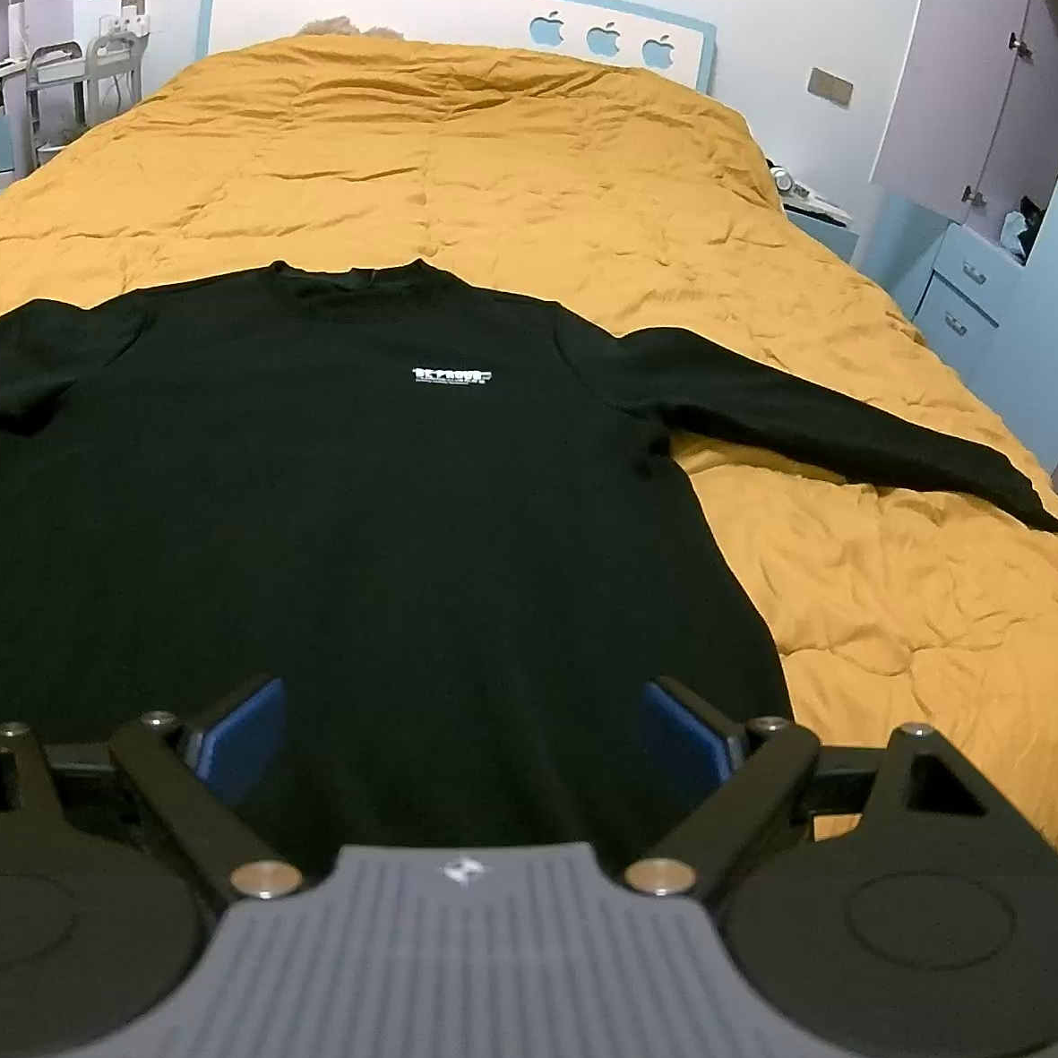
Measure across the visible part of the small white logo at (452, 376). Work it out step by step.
Physical size: about 6.6 cm
Edges: (414, 374), (491, 379)
Size in the image = sqrt((491 - 414)^2 + (379 - 374)^2) = 77 px
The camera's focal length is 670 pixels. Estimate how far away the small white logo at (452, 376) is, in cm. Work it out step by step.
Depth = focal length * physical size / size in the image = 670 * 6.6 / 77 = 57.4 cm
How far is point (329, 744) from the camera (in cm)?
31.2
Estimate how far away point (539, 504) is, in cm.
45.7
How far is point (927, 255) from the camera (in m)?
1.62
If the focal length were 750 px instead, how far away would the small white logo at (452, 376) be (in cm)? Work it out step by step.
Depth = focal length * physical size / size in the image = 750 * 6.6 / 77 = 64.3 cm
